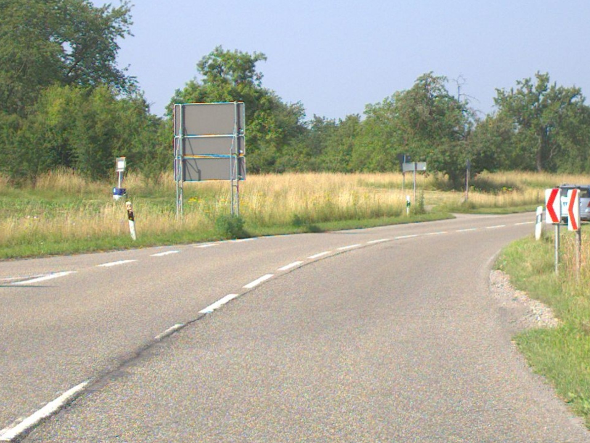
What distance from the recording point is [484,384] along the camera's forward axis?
16.7m

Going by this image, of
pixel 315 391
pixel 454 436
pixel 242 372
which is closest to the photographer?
pixel 454 436

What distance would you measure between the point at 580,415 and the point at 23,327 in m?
8.89

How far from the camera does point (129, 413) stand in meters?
14.1

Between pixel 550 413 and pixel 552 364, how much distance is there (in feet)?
11.3

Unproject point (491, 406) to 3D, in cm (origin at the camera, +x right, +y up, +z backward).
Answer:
(139, -130, -1495)

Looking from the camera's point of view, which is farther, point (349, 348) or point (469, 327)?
point (469, 327)

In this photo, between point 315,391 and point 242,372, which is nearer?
point 315,391

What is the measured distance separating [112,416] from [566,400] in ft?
11.4

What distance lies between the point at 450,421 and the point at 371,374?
3525 mm

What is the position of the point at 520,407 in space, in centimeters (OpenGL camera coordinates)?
(159, -130, -1493)

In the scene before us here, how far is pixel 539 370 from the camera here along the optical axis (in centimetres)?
1787

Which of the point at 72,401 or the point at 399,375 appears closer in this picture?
the point at 72,401

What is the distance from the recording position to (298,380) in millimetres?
16766

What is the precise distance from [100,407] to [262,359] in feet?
13.9

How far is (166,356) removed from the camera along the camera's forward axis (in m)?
19.1

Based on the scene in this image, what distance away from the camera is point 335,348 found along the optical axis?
65.9ft

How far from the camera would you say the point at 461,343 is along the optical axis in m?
21.2

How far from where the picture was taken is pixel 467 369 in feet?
58.7

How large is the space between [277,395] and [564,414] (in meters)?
2.25

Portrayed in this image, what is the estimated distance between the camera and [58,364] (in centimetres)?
1794

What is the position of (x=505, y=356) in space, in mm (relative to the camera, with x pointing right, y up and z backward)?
(1935, -1238, -19483)

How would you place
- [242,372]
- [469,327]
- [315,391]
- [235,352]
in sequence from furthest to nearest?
1. [469,327]
2. [235,352]
3. [242,372]
4. [315,391]
